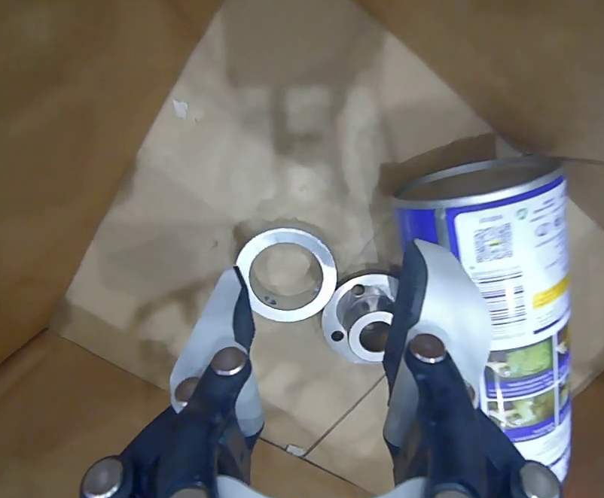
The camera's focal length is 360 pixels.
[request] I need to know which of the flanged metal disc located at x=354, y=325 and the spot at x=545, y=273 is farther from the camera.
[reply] The flanged metal disc located at x=354, y=325
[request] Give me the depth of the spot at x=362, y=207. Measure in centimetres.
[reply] Roughly 18.5 centimetres
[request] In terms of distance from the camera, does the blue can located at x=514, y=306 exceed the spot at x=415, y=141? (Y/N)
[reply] N
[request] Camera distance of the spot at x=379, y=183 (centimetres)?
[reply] Roughly 18.1 centimetres
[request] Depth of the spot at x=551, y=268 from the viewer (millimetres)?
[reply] Roughly 127 millimetres
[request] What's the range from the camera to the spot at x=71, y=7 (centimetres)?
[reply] Roughly 8.3 centimetres
